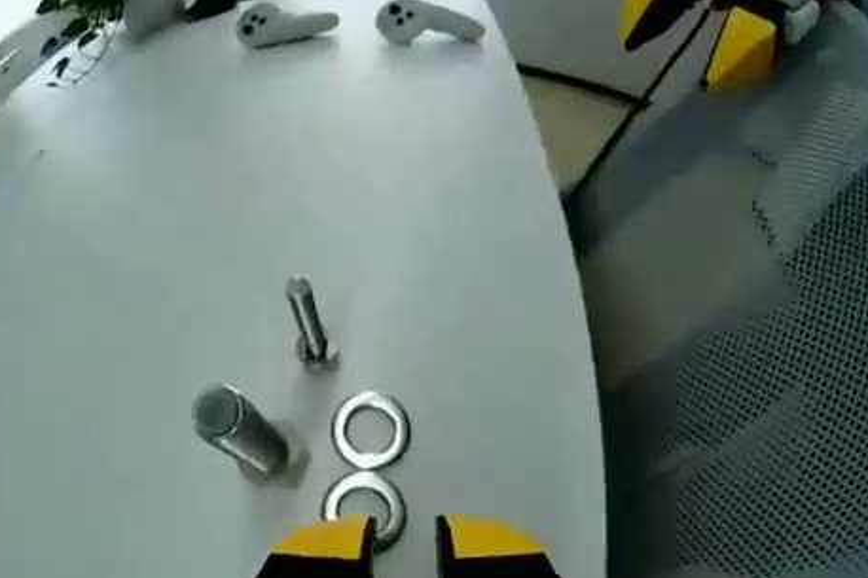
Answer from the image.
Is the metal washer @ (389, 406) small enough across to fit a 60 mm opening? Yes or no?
Yes
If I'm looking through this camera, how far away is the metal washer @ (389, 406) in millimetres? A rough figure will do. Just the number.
184
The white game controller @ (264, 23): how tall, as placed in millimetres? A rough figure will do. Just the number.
51
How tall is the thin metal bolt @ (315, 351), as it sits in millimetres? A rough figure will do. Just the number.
62
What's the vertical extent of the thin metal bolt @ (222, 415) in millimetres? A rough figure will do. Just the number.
69
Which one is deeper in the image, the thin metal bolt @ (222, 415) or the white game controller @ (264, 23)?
white game controller
